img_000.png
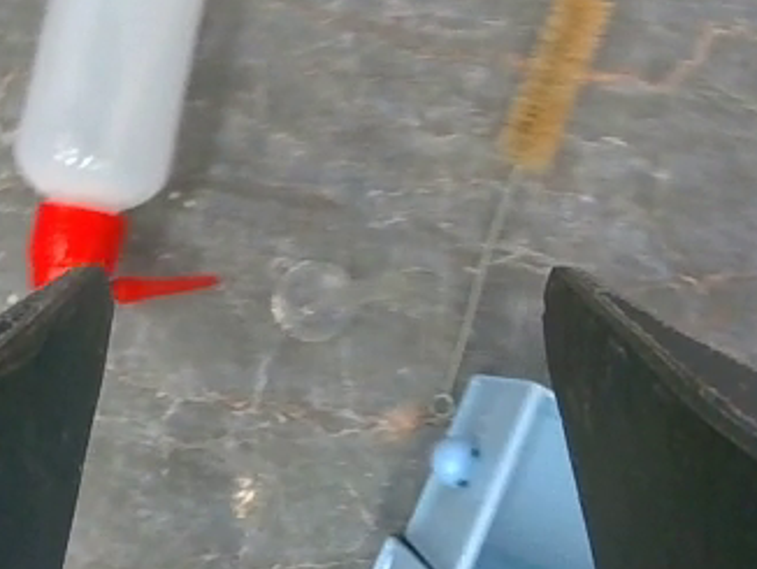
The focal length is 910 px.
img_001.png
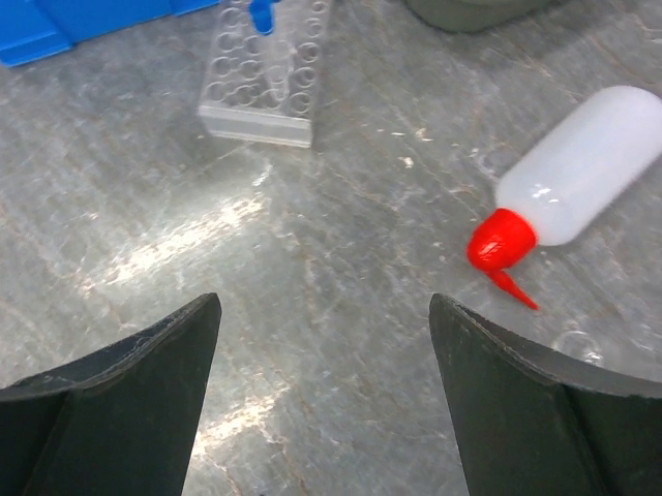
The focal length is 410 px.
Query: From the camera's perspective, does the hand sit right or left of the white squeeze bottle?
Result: Left.
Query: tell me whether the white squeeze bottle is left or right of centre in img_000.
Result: Left.
